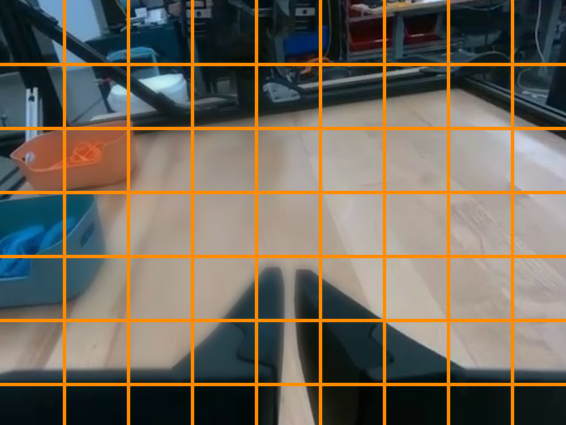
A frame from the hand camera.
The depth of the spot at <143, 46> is 252.5 centimetres.
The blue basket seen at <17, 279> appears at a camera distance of 29.4 centimetres.
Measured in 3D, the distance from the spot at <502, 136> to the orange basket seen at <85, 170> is 53.7 centimetres.
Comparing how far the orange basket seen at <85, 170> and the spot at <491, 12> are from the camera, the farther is the spot at <491, 12>.
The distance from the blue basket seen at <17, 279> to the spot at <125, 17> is 318.8 centimetres.
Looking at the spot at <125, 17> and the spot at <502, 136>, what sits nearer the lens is the spot at <502, 136>.
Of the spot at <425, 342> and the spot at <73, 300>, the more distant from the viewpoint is the spot at <73, 300>.
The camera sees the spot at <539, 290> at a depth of 29.2 centimetres.
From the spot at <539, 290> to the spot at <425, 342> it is 9.8 centimetres.
